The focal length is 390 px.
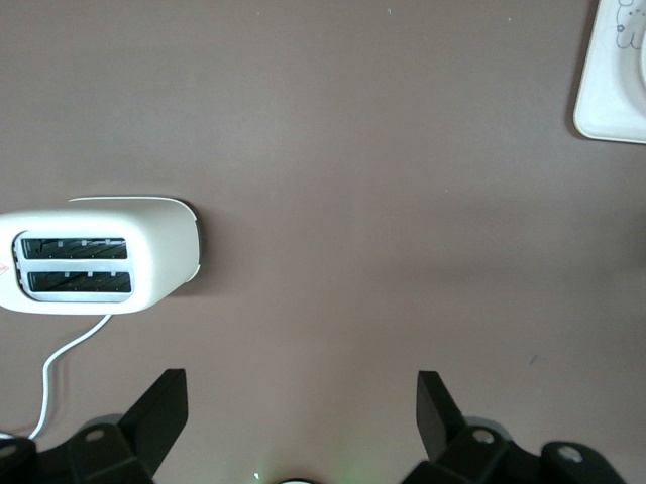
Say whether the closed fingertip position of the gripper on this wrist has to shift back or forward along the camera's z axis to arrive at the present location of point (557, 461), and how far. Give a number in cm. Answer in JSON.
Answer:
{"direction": "back", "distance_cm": 7.1}

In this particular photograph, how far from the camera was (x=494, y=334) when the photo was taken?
2.055 ft

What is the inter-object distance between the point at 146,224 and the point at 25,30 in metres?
0.371

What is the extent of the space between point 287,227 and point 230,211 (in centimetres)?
9.0

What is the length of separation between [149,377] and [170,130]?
1.360ft

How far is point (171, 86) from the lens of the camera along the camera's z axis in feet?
1.861

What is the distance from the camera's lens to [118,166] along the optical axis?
23.42 inches

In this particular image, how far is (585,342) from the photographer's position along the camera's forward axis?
2.043 ft

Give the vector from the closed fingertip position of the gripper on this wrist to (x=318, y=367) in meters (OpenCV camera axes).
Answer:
(-0.003, 0.140, 0.486)

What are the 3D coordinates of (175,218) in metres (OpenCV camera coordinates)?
(-0.206, -0.038, 0.532)

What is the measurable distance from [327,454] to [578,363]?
448mm

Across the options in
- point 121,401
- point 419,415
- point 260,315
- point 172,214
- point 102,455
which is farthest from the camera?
point 121,401

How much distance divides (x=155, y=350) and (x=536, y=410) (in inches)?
25.53

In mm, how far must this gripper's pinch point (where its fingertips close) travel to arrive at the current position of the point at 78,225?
411

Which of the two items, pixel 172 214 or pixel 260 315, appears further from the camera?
pixel 260 315

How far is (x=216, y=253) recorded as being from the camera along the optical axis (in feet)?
2.025

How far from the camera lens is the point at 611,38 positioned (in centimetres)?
52.8

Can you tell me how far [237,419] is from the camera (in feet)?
2.225

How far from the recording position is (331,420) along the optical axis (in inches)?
26.40

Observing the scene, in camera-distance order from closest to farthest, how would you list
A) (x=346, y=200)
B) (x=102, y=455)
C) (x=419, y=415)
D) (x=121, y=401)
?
(x=102, y=455), (x=419, y=415), (x=346, y=200), (x=121, y=401)

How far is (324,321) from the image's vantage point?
63.3cm

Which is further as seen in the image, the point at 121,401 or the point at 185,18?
the point at 121,401

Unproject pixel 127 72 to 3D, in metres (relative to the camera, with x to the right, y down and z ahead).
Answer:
(-0.289, -0.254, 0.565)

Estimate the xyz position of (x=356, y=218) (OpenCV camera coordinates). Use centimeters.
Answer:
(4.7, -4.3, 59.7)

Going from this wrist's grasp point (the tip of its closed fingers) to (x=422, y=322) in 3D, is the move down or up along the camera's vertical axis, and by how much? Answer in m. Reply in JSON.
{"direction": "down", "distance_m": 0.059}

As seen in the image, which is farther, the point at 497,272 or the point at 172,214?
the point at 497,272

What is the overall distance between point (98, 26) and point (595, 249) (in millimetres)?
803
